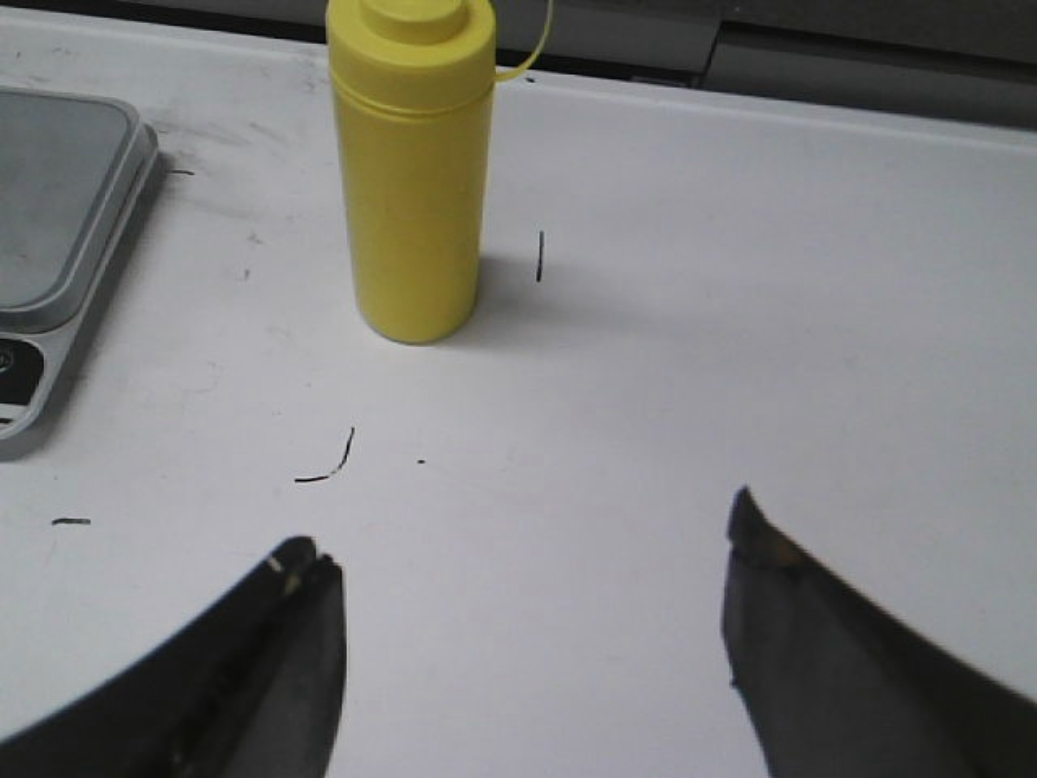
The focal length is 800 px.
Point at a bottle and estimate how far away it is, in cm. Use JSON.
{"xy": [409, 60], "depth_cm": 27.2}
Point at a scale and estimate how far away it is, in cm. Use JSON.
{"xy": [76, 154], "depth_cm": 40.4}
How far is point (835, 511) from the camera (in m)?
0.38
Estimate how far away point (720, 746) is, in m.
0.31
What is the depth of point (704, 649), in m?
0.33
